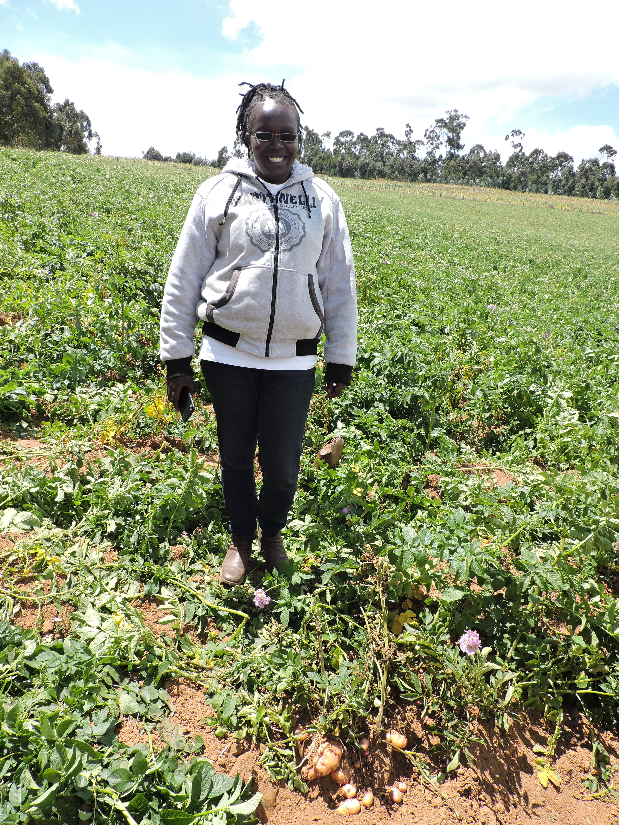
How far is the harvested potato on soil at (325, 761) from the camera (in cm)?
178.1
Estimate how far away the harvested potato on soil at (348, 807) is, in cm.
170.9
